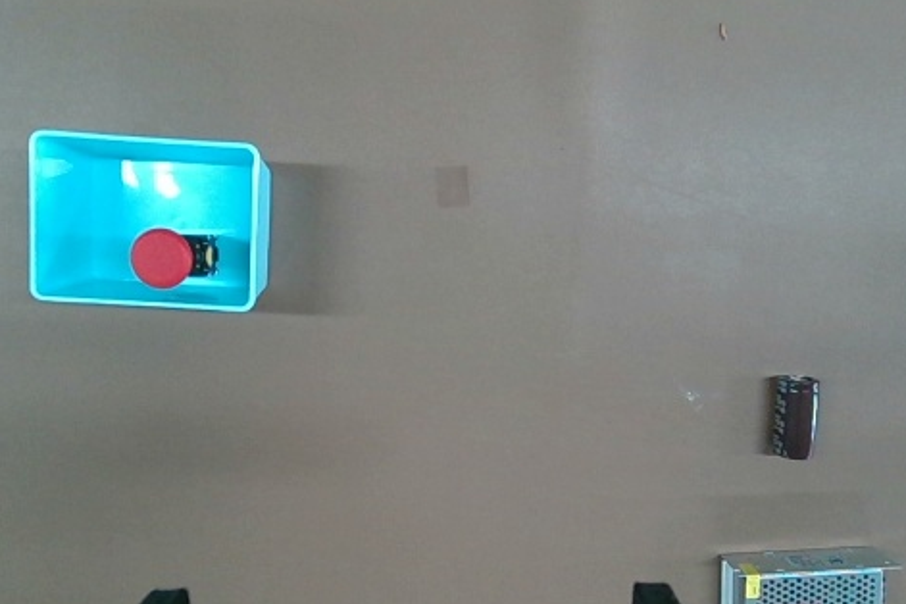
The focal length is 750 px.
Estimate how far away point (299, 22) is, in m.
0.535
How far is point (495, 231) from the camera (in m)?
0.561
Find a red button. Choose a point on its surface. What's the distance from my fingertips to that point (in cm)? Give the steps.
Where the fingertips would meet: pixel (417, 603), depth ≈ 16.4 cm
Red button: pixel (160, 251), depth ≈ 47.0 cm
Ahead = object depth − fingertip depth = 47.0 − 16.4 = 30.6 cm
Right of the fingertips ≈ -18.1 cm
Down from the fingertips ≈ -10.7 cm
Straight-line distance = √(ahead² + right² + down²) = √(30.6² + (-18.1)² + (-10.7)²) = 37.1 cm
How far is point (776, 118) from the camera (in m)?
0.561
